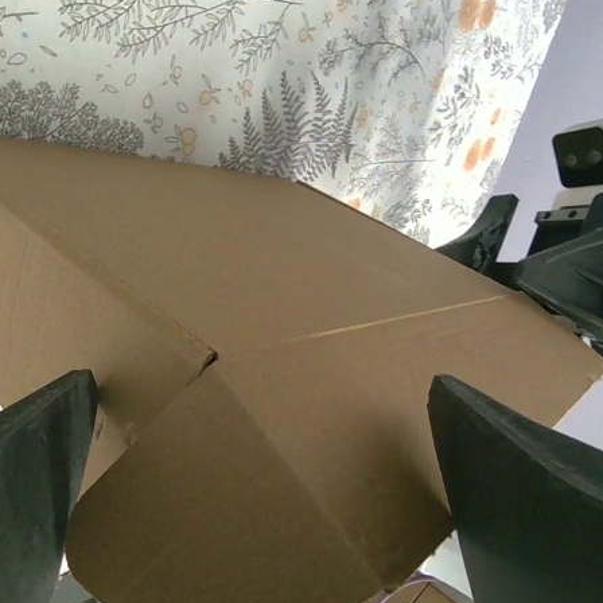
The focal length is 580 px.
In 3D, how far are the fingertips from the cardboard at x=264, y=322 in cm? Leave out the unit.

1.4

